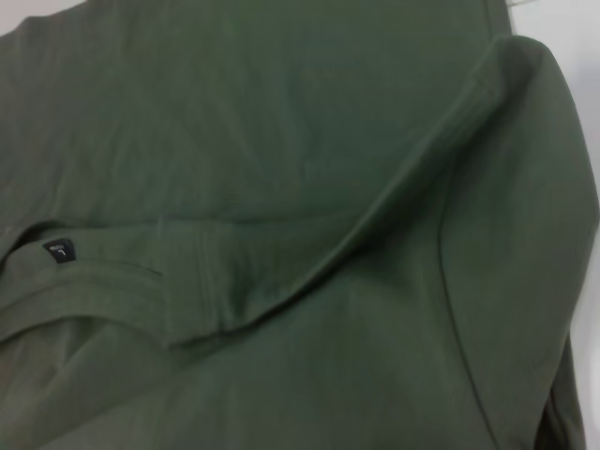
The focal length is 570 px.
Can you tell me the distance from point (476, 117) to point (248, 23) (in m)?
0.196

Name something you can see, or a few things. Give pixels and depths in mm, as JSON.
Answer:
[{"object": "ribbed collar", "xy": [112, 291], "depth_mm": 312}]

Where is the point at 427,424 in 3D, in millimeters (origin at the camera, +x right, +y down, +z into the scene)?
(44, 71, 207)

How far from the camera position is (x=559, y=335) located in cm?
20.9

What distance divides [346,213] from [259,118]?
0.096 m

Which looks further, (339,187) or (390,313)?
(339,187)

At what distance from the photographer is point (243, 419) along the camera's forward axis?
9.42 inches

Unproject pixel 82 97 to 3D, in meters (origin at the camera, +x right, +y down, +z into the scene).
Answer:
(-0.167, -0.097, 0.428)

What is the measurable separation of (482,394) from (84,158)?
0.980ft

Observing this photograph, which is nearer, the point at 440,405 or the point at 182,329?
the point at 440,405

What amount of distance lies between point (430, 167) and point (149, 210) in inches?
6.56

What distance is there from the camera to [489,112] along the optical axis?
25.5 centimetres

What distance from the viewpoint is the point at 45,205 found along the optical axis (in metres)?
0.379

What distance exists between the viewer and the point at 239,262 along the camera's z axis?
285 millimetres

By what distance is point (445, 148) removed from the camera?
0.850 ft

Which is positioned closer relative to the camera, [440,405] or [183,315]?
[440,405]

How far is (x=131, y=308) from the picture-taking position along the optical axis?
30.0cm

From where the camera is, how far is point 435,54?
30.3cm
